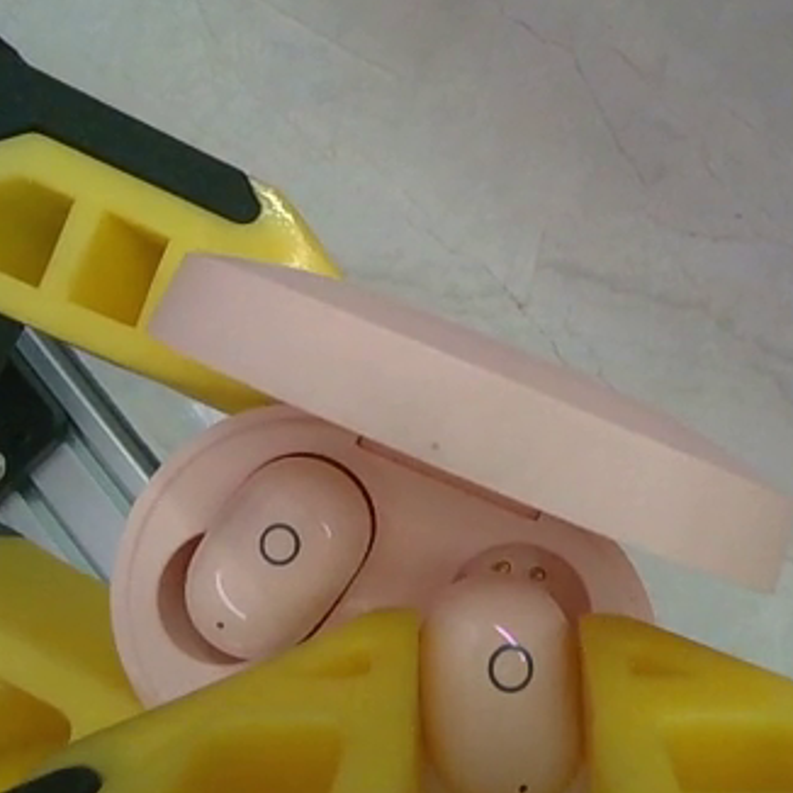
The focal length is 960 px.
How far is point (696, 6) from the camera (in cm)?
37.2
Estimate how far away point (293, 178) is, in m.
0.39
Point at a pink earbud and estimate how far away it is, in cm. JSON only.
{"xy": [280, 558], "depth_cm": 9.4}
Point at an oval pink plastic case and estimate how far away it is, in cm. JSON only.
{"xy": [475, 446], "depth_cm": 6.6}
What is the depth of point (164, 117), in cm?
40.7
